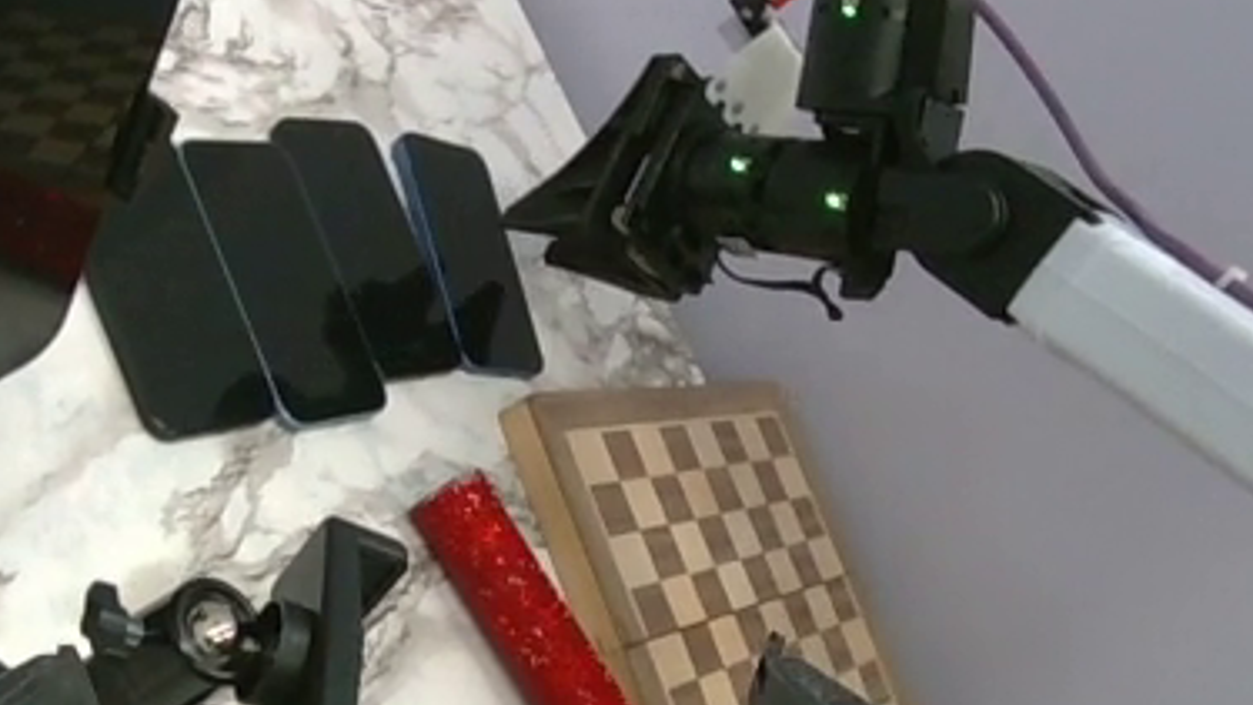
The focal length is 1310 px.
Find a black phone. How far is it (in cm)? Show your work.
Position in the image: (342, 172)
Edges: (315, 121), (432, 372)
Apparent size = sqrt((432 - 315)**2 + (372 - 121)**2) = 277 px
Real size ~ 14.6 cm
Depth = focal length * real size / apparent size = 1310 * 14.6 / 277 = 69.0 cm
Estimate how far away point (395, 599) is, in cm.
60.8
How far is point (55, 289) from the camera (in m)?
0.318
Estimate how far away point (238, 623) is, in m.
0.309
